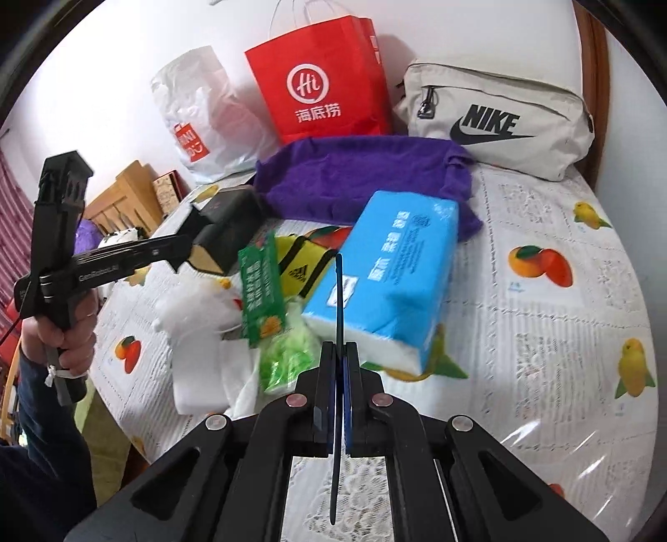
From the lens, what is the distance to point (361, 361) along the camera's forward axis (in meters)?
0.205

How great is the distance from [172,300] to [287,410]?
22.7 centimetres

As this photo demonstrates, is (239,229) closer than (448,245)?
No

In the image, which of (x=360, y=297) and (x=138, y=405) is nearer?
(x=360, y=297)

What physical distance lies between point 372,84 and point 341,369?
45.9cm

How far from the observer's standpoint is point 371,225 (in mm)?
219

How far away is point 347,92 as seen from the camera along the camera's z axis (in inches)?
14.23

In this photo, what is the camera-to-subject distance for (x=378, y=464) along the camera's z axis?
0.487ft

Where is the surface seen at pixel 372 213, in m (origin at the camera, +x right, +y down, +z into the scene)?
(0.031, -0.065, 0.230)

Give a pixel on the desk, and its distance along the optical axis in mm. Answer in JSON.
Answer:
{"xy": [542, 292], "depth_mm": 193}

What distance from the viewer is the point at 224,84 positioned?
377 millimetres

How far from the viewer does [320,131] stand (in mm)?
449

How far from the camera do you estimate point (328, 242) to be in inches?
11.99

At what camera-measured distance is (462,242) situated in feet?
0.843

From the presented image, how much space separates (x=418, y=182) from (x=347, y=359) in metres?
0.316

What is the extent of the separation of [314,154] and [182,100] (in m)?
0.317

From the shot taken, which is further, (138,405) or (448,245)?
(138,405)

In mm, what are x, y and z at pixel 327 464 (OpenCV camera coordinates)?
(-9, 134, 156)
